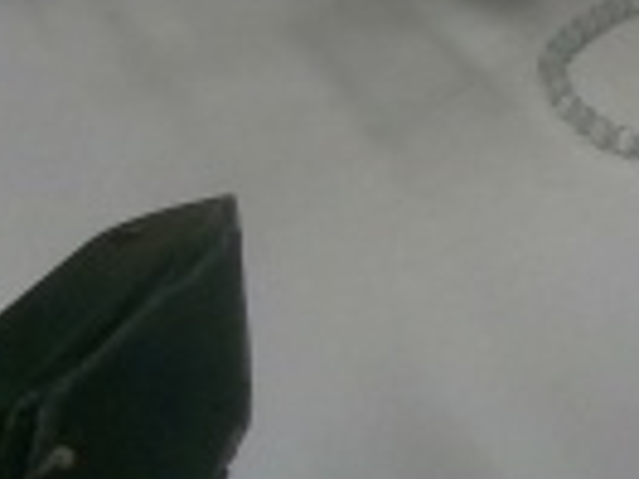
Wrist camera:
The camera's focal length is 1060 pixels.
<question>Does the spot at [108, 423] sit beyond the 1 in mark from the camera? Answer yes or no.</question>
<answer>yes</answer>
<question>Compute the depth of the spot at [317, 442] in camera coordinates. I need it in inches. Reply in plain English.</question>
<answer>The camera is separated from the spot at [317, 442] by 7 in.</answer>
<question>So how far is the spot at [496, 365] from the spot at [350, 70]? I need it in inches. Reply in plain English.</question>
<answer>As the crow flies, the spot at [496, 365] to the spot at [350, 70] is 4 in.</answer>
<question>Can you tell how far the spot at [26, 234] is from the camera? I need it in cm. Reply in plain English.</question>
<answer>The spot at [26, 234] has a depth from the camera of 24 cm.</answer>
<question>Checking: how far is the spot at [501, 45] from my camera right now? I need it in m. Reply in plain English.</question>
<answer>Looking through the camera, the spot at [501, 45] is about 0.25 m away.</answer>
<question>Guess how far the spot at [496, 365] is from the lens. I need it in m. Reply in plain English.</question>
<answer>In camera coordinates, the spot at [496, 365] has a depth of 0.19 m.</answer>
